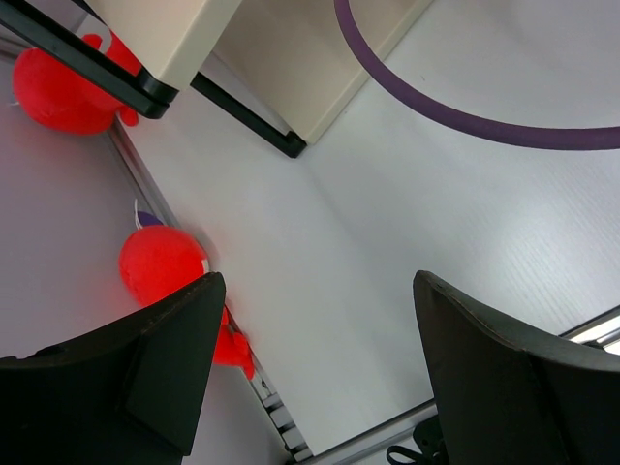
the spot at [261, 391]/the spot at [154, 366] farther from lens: The spot at [261, 391]
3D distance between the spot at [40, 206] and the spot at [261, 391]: 35.8 cm
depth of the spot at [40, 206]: 45.4 cm
